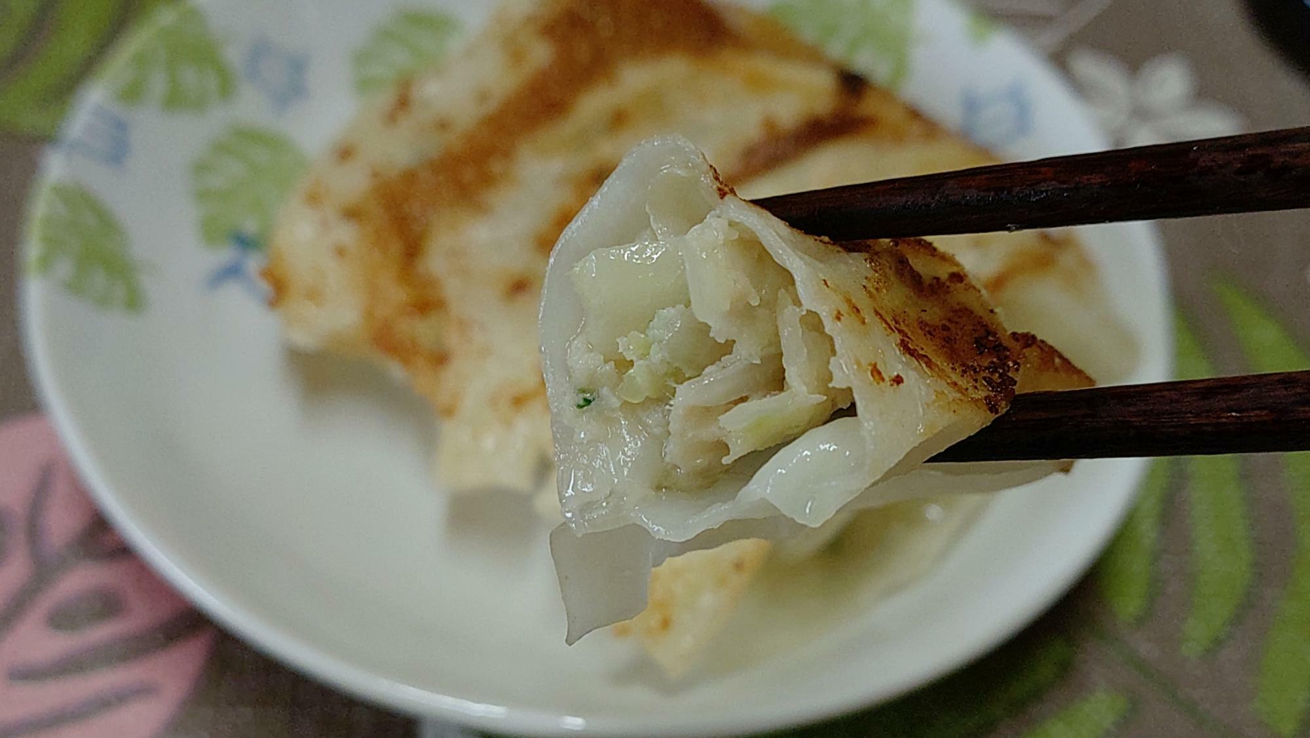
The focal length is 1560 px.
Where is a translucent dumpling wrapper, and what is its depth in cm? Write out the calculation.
Position in the image: (749, 377)
Edge pixels: (549, 397), (1083, 373)
Span in pixels = sqrt((1083 - 549)^2 + (397 - 373)^2) = 535 px
Actual span: about 5.2 cm
Depth = focal length * actual span / span in pixels = 1560 * 5.2 / 535 = 15.2 cm
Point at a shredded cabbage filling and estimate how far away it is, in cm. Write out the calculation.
Position in the image: (701, 350)
Edge pixels: (575, 266), (821, 423)
Span in pixels = sqrt((821 - 575)^2 + (423 - 266)^2) = 292 px
Actual span: about 2.8 cm
Depth = focal length * actual span / span in pixels = 1560 * 2.8 / 292 = 15.0 cm
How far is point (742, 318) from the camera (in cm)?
14.7
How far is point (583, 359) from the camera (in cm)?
15.4
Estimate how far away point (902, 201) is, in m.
0.154
